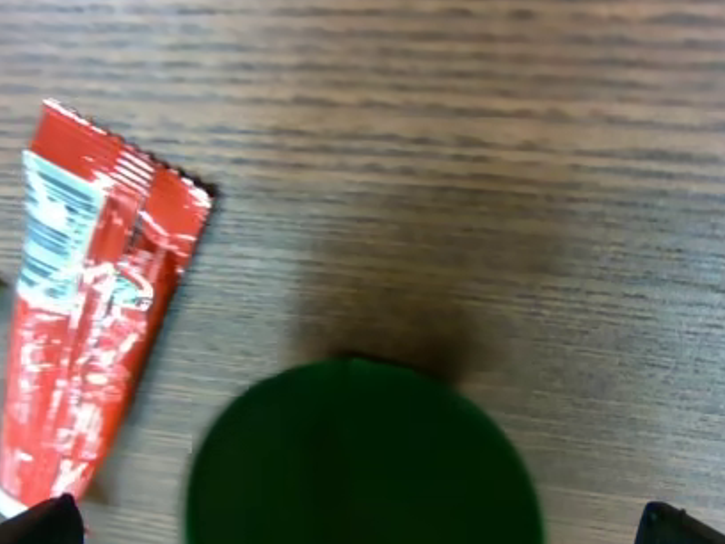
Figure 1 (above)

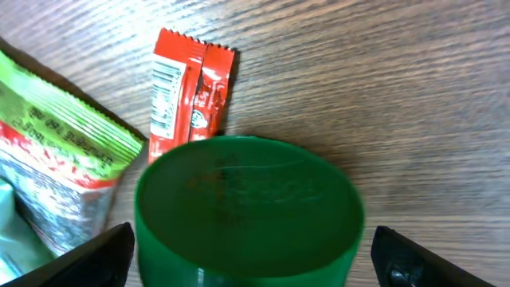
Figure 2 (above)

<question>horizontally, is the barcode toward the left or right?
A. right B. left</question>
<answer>B.</answer>
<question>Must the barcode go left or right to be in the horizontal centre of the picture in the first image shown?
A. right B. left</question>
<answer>A.</answer>
